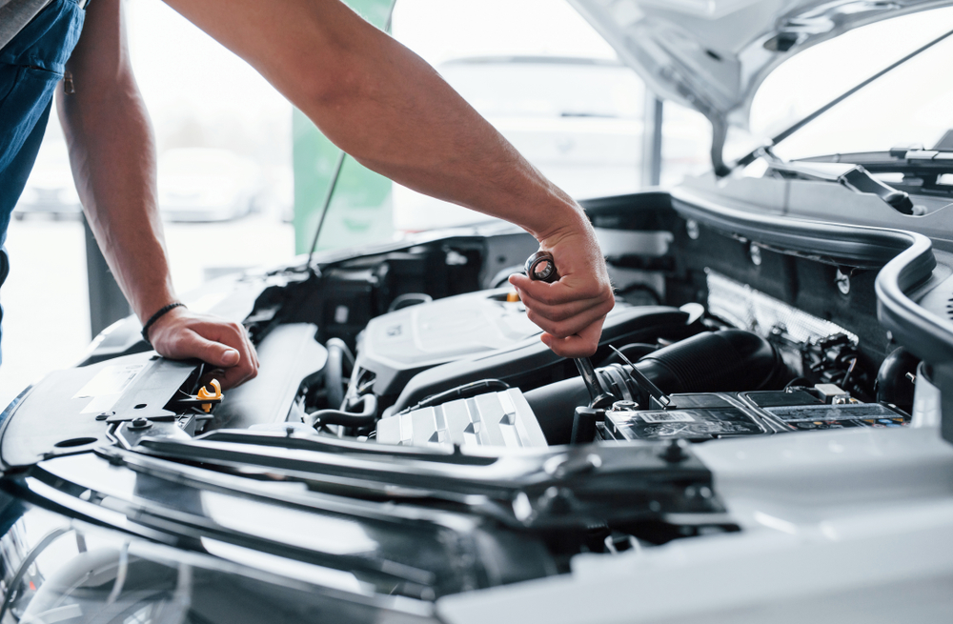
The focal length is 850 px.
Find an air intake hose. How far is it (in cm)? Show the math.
Pixel: (670, 375)
Endpoints: (533, 408), (777, 351)
Apparent span = sqrt((777 - 533)^2 + (408 - 351)^2) = 251 px
Real span: about 34.4 cm
Depth = focal length * real span / apparent span = 850 * 34.4 / 251 = 116.5 cm
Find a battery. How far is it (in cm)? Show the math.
Pixel: (685, 420)
Endpoints: (599, 430), (771, 430)
Apparent span = 771 - 599 = 172 px
Real span: about 18.5 cm
Depth = focal length * real span / apparent span = 850 * 18.5 / 172 = 91.4 cm
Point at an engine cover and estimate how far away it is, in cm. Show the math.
Pixel: (438, 335)
Endpoints: (356, 362), (524, 309)
Apparent span = sqrt((524 - 356)^2 + (362 - 309)^2) = 176 px
Real span: about 28.2 cm
Depth = focal length * real span / apparent span = 850 * 28.2 / 176 = 136.2 cm
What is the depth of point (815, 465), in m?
0.674
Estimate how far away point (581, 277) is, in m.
0.966
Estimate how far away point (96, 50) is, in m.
1.268
